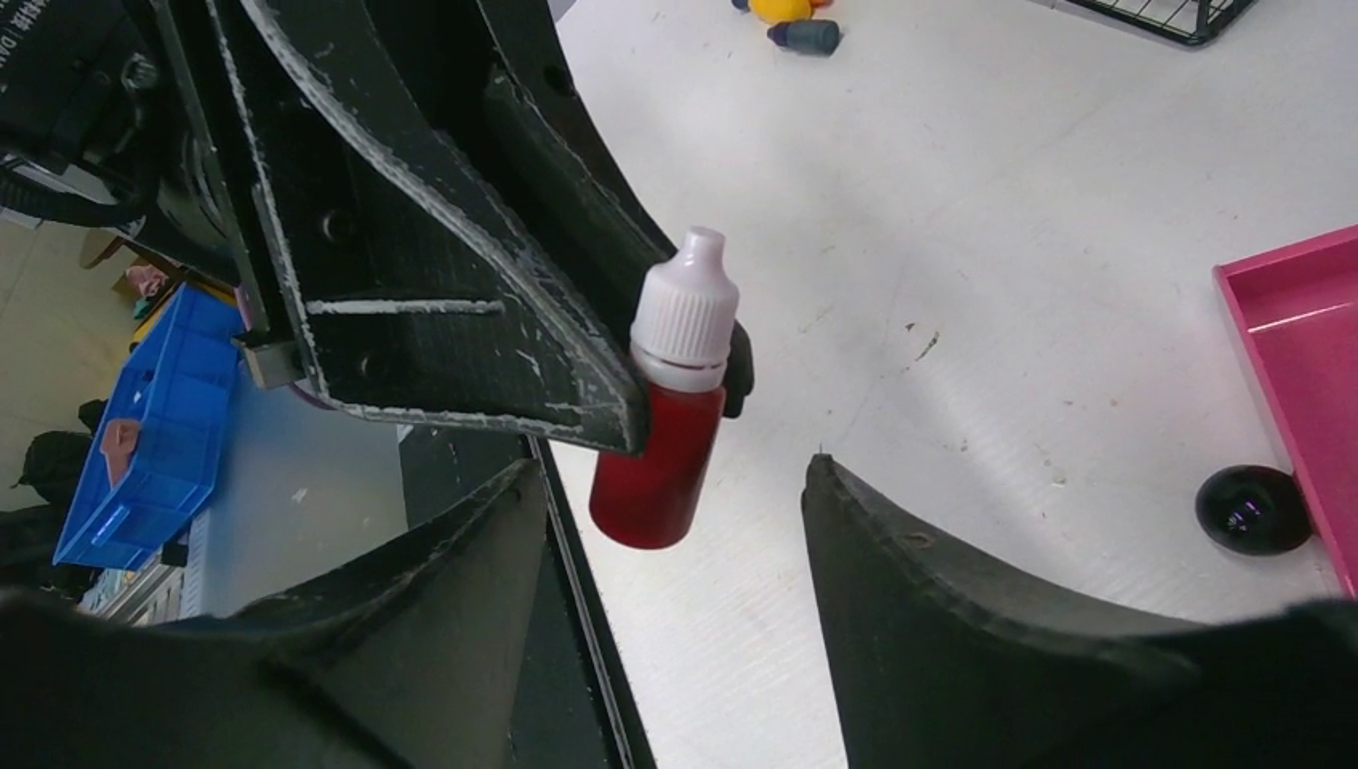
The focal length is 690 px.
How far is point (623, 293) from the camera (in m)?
0.133
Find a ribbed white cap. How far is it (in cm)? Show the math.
Location: (691, 295)
Endpoints: (669, 389), (705, 230)
Apparent size = sqrt((705 - 669)**2 + (389 - 230)**2) = 163 px
Physical size ~ 2.7 cm
Distance from the camera = focal length * physical size / apparent size = 690 * 2.7 / 163 = 11.4 cm
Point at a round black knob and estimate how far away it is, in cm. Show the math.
Location: (1251, 505)
Endpoints: (1253, 467), (1253, 555)
Apparent size = 555 - 467 = 88 px
Physical size ~ 2.9 cm
Distance from the camera = focal length * physical size / apparent size = 690 * 2.9 / 88 = 22.7 cm
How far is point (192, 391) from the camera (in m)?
0.860
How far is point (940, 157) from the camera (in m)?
0.386
